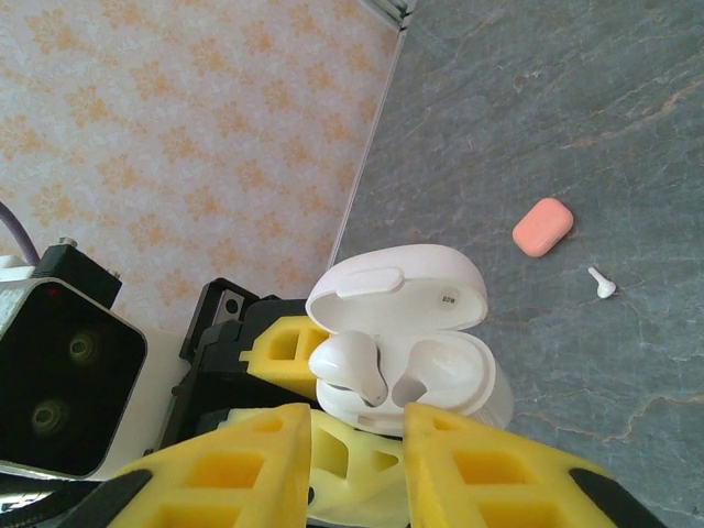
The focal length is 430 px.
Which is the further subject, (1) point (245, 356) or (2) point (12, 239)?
(2) point (12, 239)

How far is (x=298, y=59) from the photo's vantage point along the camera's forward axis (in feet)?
2.45

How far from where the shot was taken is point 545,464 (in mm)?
64

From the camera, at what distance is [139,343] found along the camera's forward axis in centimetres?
12.9

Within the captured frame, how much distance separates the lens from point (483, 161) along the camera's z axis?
1.780 ft

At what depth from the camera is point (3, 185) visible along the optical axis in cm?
54.3

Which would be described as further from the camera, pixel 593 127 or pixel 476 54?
pixel 476 54

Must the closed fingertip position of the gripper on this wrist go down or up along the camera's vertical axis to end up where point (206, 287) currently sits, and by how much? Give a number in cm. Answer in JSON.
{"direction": "up", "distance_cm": 2.4}

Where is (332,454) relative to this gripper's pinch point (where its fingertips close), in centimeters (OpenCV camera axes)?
(-0.6, 1.5, 1.7)

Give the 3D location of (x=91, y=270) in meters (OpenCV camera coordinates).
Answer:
(-0.082, 0.003, 0.132)

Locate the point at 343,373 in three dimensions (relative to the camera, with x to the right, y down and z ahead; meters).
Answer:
(-0.003, 0.025, 0.096)

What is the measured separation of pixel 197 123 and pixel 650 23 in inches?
23.34

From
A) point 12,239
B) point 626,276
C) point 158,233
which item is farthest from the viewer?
point 158,233

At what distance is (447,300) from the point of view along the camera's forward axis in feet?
0.31

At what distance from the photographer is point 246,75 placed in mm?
700

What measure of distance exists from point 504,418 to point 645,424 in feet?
1.07

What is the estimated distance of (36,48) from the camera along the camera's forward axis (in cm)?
54.2

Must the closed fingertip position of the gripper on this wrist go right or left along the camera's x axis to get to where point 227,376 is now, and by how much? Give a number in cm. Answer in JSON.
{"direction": "left", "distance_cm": 4.3}

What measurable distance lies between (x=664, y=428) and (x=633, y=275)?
0.412 feet

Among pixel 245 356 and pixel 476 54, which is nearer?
pixel 245 356

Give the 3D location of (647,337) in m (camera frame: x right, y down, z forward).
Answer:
(0.243, 0.064, 0.355)

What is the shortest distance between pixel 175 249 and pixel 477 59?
532 millimetres

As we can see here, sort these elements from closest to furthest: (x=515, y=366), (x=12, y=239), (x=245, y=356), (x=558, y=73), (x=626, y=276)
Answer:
(x=245, y=356) < (x=626, y=276) < (x=515, y=366) < (x=558, y=73) < (x=12, y=239)

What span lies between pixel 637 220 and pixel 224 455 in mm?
423

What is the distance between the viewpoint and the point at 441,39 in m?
0.68

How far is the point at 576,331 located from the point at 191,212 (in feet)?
1.85

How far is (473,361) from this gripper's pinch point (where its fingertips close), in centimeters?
2.8
